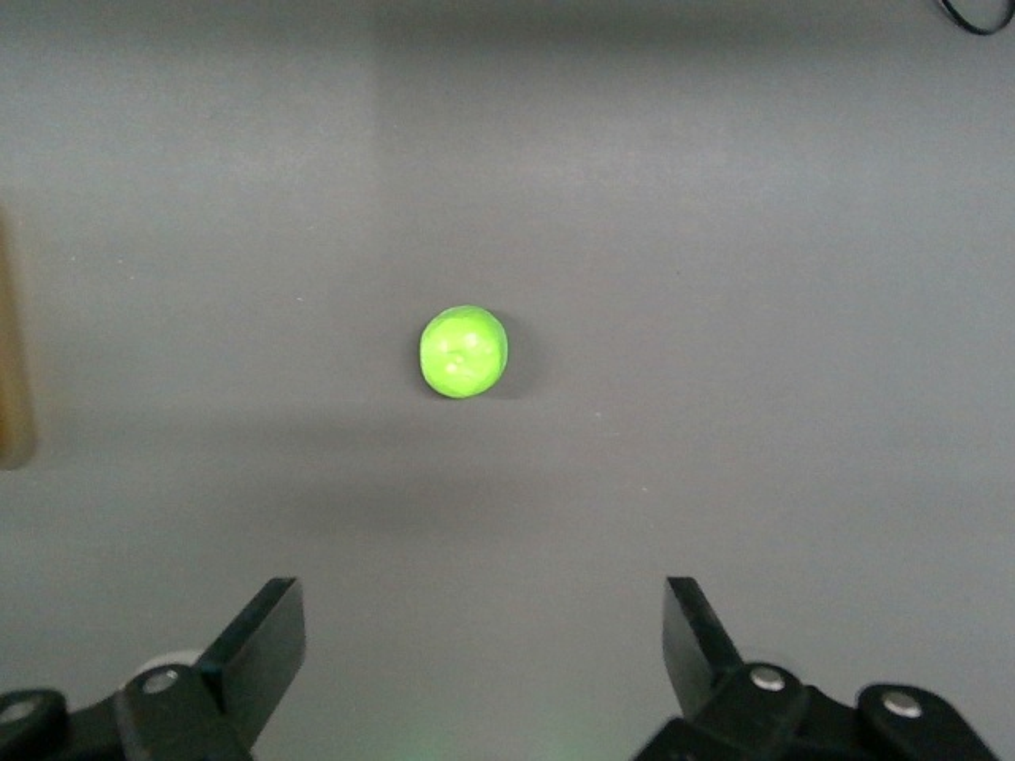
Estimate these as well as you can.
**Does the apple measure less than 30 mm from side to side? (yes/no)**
No

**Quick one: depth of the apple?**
About 491 mm

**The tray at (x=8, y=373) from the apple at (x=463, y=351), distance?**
About 445 mm

